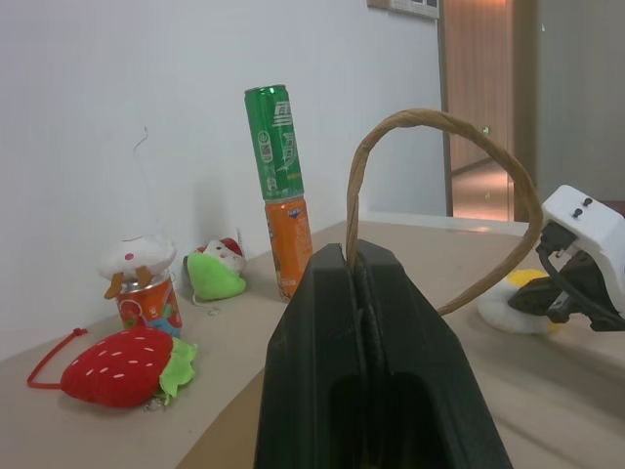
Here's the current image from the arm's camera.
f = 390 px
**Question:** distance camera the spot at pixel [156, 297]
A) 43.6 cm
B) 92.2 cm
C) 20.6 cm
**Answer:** A

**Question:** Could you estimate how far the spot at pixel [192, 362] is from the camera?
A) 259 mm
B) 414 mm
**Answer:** B

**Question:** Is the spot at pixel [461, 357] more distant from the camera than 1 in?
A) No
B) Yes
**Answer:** B

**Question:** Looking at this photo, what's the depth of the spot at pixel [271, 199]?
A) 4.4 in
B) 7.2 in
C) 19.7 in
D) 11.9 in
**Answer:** C

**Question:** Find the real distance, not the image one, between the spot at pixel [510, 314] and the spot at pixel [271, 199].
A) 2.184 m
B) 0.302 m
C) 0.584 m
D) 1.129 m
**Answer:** B

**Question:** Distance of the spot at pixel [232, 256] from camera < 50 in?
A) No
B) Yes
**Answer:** B

